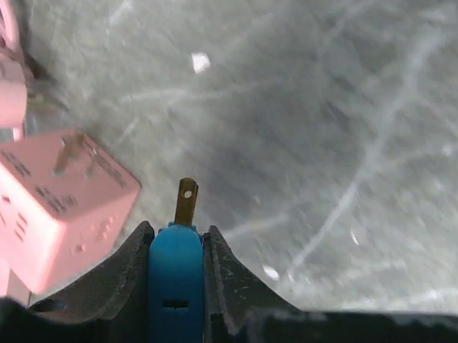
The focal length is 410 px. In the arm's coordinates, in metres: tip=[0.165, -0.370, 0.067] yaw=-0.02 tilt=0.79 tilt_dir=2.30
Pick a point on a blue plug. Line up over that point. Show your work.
Blue plug: pixel (176, 324)
Where the gripper would land: (252, 191)
Error right in the picture ≈ 0.027 m (as if seen from straight overhead; perspective puts the point's pixel left of the landing spot)
Error up in the picture ≈ -0.003 m
Picture right, in the arm's axes = (cos(yaw), sin(yaw)) = (cos(-0.02), sin(-0.02)) = (1.000, -0.020)
Picture up, in the arm's axes = (-sin(yaw), cos(yaw)) = (0.020, 1.000)
Move = error right × picture right + error up × picture up = 0.027 × (1.000, -0.020) + (-0.003) × (0.020, 1.000) = (0.027, -0.004) m
Goal = tip + move = (0.165, -0.370) + (0.027, -0.004) = (0.192, -0.374) m
Length of the move = √(0.027² + (-0.004)²) = 0.027 m
Lined up already (within 0.02 m)? 0.027 ≥ 0.02, so no
